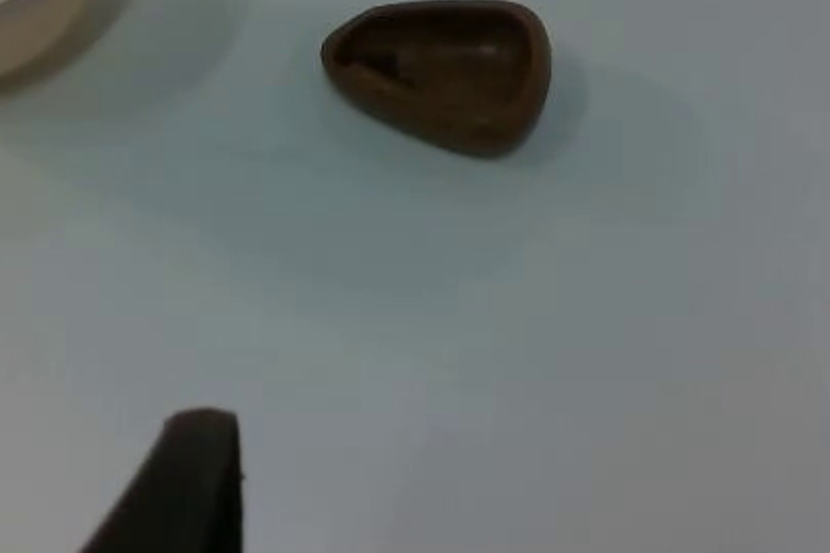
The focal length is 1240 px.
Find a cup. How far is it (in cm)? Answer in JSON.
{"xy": [437, 72], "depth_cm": 52.3}
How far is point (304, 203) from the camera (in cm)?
49.0
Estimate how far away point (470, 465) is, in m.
0.41
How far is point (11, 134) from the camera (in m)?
0.52
